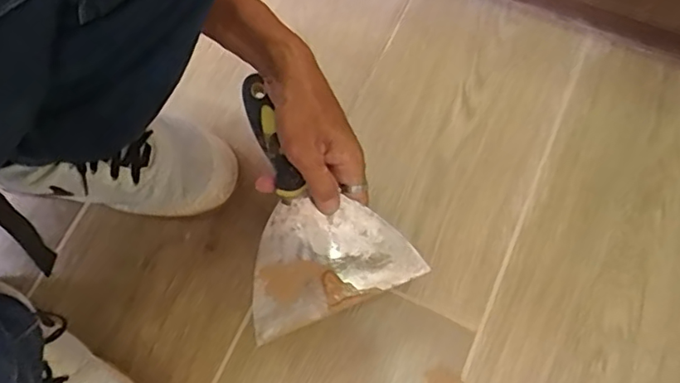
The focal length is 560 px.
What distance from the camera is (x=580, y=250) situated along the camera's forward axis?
53.5 centimetres

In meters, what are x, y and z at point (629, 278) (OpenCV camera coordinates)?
(0.272, 0.082, 0.523)

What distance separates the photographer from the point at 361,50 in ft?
1.99

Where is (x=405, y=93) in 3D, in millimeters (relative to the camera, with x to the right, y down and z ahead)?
(70, -104, 590)

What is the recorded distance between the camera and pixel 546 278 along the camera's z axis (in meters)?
0.53

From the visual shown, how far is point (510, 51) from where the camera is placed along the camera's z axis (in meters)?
0.62

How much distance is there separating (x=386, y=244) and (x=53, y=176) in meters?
0.30

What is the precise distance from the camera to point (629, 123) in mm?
584

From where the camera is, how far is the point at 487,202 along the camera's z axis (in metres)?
0.55

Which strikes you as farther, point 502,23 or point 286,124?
point 502,23

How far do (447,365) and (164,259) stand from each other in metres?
0.28

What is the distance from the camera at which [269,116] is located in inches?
17.83

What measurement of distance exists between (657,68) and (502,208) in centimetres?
25.4

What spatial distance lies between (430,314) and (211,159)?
252mm

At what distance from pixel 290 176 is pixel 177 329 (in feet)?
0.62

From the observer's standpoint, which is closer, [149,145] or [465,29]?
[149,145]

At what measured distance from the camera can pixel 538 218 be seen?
545 mm

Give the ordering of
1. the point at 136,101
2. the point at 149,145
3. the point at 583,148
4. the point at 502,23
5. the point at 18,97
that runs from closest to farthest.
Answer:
the point at 18,97
the point at 136,101
the point at 149,145
the point at 583,148
the point at 502,23

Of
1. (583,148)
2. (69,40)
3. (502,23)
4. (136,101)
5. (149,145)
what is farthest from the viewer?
(502,23)

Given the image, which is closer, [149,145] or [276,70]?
[276,70]

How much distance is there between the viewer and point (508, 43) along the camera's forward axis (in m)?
0.62

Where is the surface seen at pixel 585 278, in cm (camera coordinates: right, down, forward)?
(23.2, 8.3, 52.6)

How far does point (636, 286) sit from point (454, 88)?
264 mm
